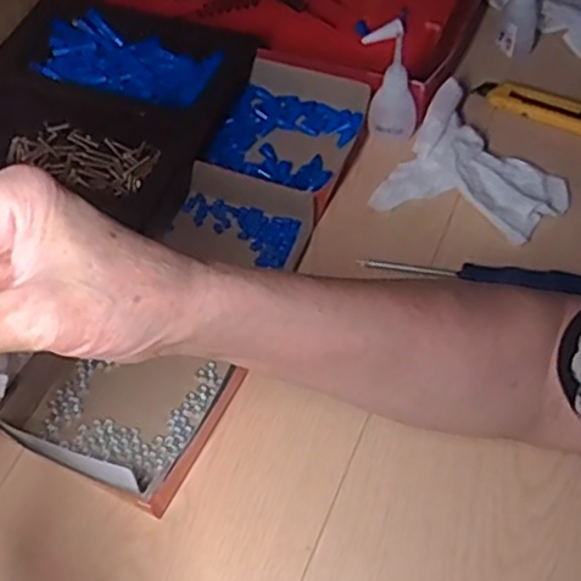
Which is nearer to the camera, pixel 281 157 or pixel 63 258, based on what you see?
pixel 63 258

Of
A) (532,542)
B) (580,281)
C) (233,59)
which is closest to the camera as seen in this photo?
(532,542)

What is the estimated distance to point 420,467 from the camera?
1.503 feet

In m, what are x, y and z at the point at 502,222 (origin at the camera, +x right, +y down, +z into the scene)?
(0.152, -0.049, 0.546)

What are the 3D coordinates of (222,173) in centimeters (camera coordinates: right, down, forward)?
(-5.0, -8.5, 54.5)

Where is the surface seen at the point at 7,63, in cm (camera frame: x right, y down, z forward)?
(-23.4, -18.7, 61.7)

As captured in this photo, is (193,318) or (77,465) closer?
(193,318)

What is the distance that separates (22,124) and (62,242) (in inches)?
14.40

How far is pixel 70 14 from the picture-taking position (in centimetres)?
63.5

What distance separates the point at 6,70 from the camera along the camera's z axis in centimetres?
61.5

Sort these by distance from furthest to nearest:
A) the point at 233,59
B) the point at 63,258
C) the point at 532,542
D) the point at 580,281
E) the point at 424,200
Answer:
the point at 233,59
the point at 424,200
the point at 580,281
the point at 532,542
the point at 63,258

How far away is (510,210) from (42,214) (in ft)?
1.217

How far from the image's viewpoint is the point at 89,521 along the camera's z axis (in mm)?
429

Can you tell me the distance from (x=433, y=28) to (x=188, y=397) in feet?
1.319

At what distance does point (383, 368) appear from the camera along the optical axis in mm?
370

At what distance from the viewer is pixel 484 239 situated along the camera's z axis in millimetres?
546

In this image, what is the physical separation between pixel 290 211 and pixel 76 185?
0.565 ft

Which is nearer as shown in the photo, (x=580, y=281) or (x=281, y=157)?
(x=580, y=281)

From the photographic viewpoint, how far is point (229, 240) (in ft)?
1.818

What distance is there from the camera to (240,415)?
1.571 feet

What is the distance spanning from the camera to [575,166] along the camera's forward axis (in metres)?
0.583

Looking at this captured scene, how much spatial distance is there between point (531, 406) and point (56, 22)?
19.35 inches

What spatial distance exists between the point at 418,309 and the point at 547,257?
20.3cm
